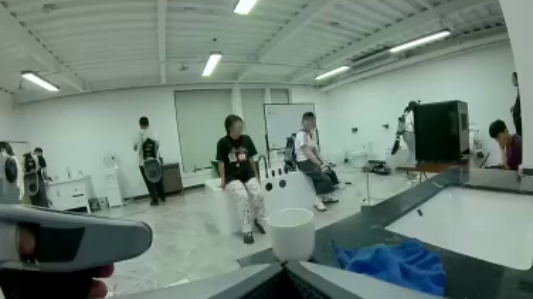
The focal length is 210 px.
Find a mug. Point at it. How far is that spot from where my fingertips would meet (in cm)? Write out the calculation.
Where the fingertips would meet: at (275, 260), depth: about 10.7 cm
Mug: at (289, 231), depth: about 31.9 cm
Forward = object depth - fingertip depth = 31.9 - 10.7 = 21.2 cm
Right of the fingertips: about 0.9 cm
Down from the fingertips: about 5.8 cm
Straight-line distance = sqrt(forward^2 + right^2 + down^2) = sqrt(21.2^2 + 0.9^2 + 5.8^2) = 22.0 cm
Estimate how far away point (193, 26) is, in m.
2.816
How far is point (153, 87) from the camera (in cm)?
467.5
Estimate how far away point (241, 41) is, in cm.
363.8
